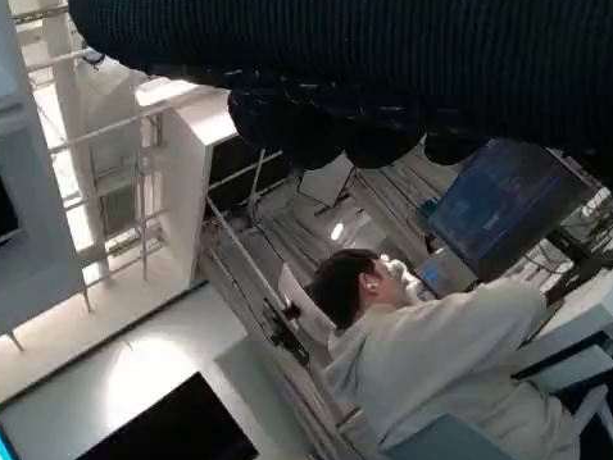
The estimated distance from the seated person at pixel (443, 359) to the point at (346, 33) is 40.6 inches.
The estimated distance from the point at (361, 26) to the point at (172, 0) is 1.3 inches.
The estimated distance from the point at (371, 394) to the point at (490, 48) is 43.7 inches.
